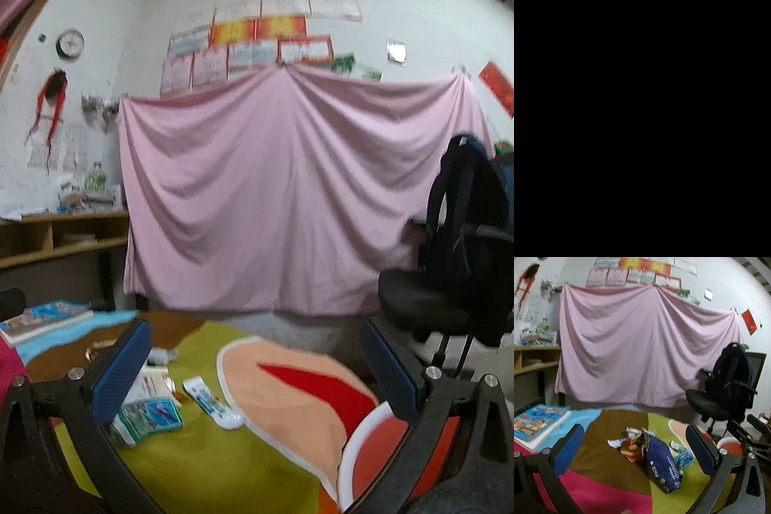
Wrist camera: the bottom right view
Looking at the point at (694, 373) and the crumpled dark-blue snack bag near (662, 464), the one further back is the point at (694, 373).
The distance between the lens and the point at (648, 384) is 109.8cm.
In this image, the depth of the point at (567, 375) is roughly 90.3cm.
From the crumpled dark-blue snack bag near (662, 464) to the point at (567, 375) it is 102.5cm.
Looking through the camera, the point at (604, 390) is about 105.4cm away.
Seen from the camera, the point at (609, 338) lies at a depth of 95.0cm.
